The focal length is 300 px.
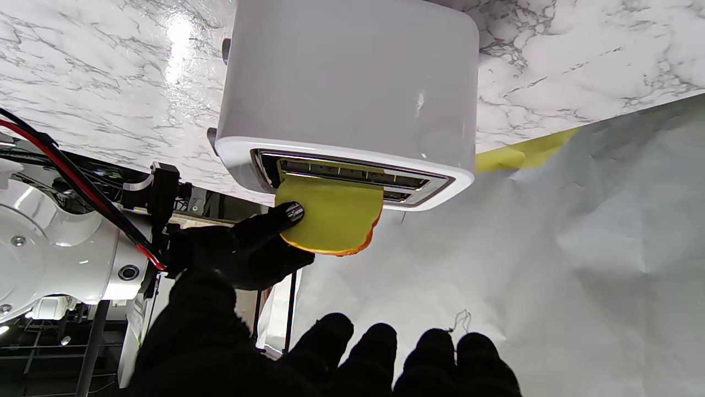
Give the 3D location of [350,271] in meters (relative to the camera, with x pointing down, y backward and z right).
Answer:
(0.197, -0.980, 0.015)

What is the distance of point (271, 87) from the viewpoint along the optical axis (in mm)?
220

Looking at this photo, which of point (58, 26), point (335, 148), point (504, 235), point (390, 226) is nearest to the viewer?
point (335, 148)

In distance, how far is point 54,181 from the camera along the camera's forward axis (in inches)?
45.64

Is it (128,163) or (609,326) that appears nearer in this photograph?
(609,326)

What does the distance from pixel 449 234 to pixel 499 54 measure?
56.4cm

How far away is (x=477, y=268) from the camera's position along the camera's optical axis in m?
0.777

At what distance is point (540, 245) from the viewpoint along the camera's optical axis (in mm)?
730

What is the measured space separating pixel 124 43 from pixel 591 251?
2.978ft

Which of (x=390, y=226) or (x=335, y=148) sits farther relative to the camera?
(x=390, y=226)

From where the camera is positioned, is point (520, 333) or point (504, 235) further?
point (504, 235)

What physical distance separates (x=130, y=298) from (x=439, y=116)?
0.936 ft

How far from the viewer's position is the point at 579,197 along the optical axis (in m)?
0.699

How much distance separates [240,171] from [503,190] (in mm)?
718

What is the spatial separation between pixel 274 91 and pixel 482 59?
0.827ft

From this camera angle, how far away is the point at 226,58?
298mm

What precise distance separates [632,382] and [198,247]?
72.3cm

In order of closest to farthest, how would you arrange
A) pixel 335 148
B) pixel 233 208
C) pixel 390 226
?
pixel 335 148, pixel 390 226, pixel 233 208

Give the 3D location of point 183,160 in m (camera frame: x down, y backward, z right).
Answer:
(-0.122, -0.721, -0.390)

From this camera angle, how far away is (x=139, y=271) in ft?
0.761

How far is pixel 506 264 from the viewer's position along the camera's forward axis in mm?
753

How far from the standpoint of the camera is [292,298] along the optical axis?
1.131 metres

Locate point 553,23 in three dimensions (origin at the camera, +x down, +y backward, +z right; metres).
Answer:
(-0.179, -0.286, 0.200)
